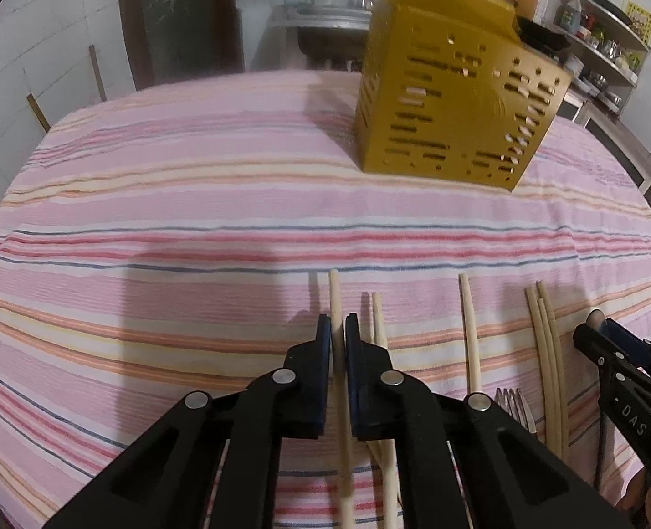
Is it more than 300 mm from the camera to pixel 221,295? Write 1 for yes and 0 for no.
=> 0
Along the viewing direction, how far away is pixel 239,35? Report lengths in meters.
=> 0.999 m
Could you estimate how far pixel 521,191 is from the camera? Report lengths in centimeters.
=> 21.3 cm
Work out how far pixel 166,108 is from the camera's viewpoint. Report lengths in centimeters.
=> 24.8 cm
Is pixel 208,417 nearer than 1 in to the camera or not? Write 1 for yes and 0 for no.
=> 0
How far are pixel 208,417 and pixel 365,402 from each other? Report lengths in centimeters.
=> 4.5 cm
